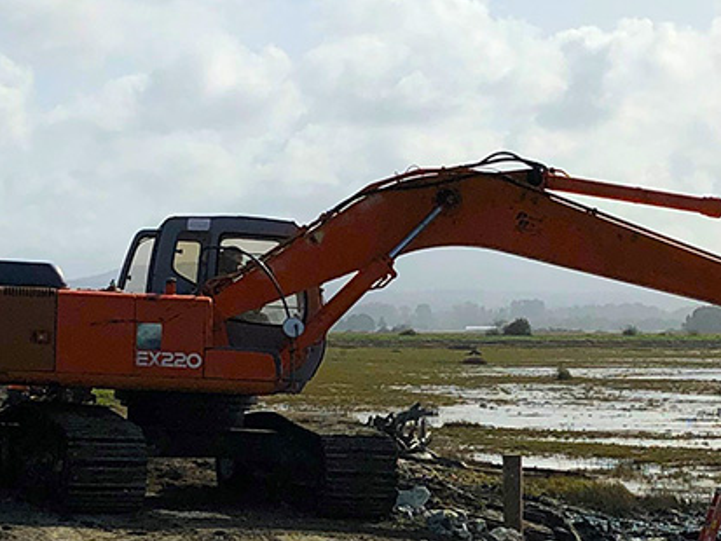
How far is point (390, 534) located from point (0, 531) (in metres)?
3.55

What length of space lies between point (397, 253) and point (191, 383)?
96.5 inches

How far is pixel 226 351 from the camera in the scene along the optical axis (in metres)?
16.6

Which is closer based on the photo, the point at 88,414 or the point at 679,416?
the point at 88,414

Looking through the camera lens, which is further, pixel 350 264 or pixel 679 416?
pixel 679 416

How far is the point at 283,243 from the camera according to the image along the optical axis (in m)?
17.3

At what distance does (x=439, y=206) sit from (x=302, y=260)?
149 centimetres

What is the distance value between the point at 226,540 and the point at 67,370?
2.74m

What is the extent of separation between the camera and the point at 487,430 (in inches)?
1826

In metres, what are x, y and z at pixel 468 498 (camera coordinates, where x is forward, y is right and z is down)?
(23.66, 1.55, 3.26)

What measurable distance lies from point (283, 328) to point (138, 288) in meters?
2.17

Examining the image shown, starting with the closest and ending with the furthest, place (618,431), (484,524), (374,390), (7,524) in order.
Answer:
(7,524) < (484,524) < (618,431) < (374,390)

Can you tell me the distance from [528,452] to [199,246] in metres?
22.1

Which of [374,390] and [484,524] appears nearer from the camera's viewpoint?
[484,524]

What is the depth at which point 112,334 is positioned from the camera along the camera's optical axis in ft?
53.7

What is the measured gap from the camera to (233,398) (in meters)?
17.9

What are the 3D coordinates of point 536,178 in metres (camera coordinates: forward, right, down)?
(15.67, 1.67, -0.87)

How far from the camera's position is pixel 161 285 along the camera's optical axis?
17.7 m

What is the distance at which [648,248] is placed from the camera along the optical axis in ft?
51.9

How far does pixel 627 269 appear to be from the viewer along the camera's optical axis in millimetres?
15983

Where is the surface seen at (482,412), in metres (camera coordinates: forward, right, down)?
(56.22, 4.15, 4.84)

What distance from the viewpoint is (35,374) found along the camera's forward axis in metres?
16.2

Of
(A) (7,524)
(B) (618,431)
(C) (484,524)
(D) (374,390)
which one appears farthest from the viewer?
(D) (374,390)
